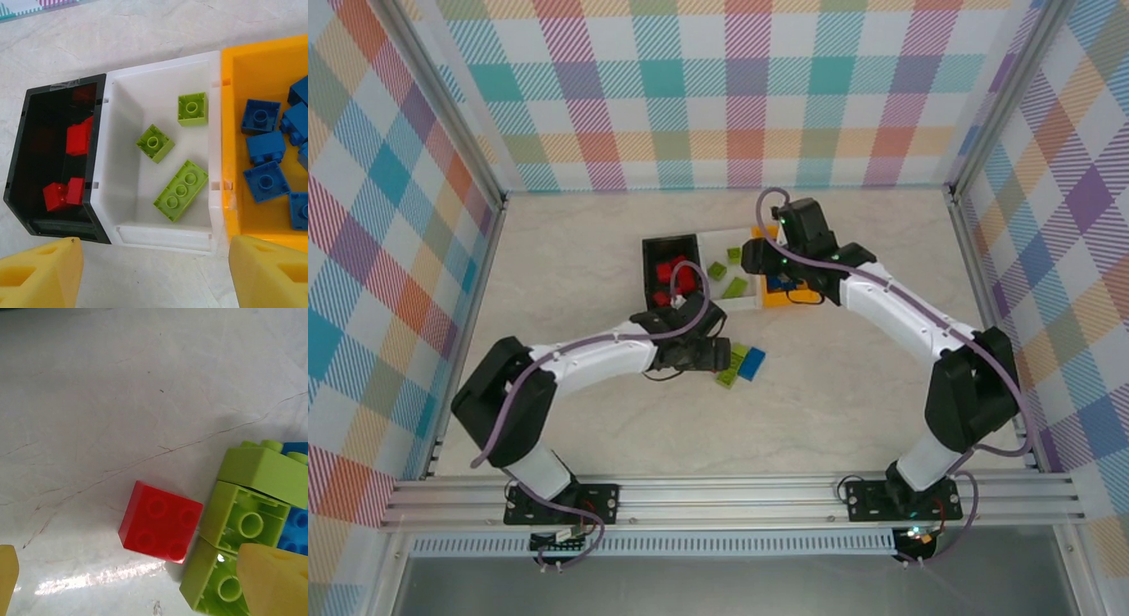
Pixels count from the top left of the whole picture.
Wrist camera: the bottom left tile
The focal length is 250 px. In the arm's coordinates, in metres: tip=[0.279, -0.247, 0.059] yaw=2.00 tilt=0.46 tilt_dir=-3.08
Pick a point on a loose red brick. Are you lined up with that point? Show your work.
Loose red brick: pixel (160, 522)
Going straight down, the gripper lands at: (112, 527)
Offset right in the picture: about 0.021 m
Offset up in the picture: about 0.007 m
Picture right, in the arm's axes = (cos(yaw), sin(yaw)) = (cos(2.00), sin(2.00)) = (-0.416, 0.909)
Picture up, in the arm's axes = (-sin(yaw), cos(yaw)) = (-0.909, -0.416)
Move = offset right * picture right + offset up * picture up = 0.021 * (-0.416, 0.909) + 0.007 * (-0.909, -0.416) = (-0.015, 0.016) m
Goal = tip + move = (0.279, -0.247) + (-0.015, 0.016) = (0.264, -0.231) m
Length of the move = sqrt((-0.015)^2 + 0.016^2) = 0.022 m
Lined up (within 0.02 m)? 0.022 >= 0.02, so no
